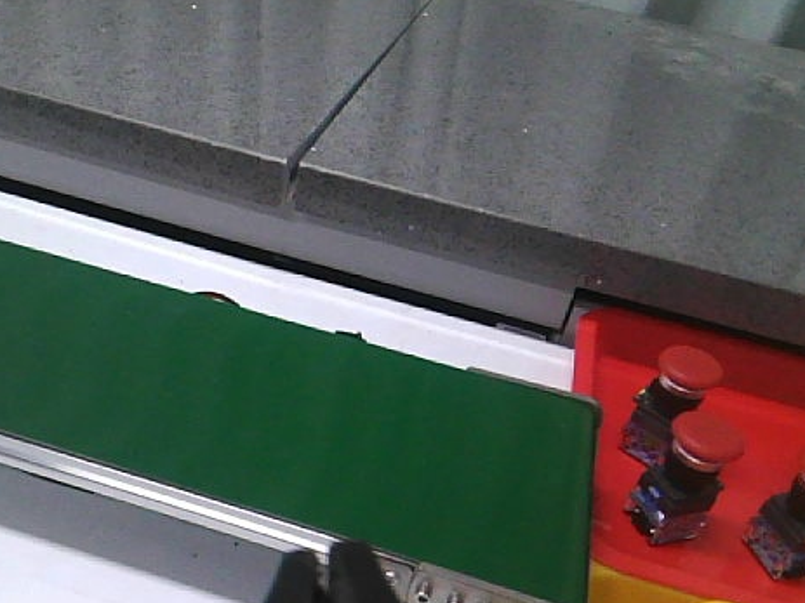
the red button at (x=685, y=365) width, estimated: 3.6 cm
the red button at (x=685, y=365) z-depth: 51.5 cm
the red tray at (x=790, y=400) depth (from camera): 62.0 cm
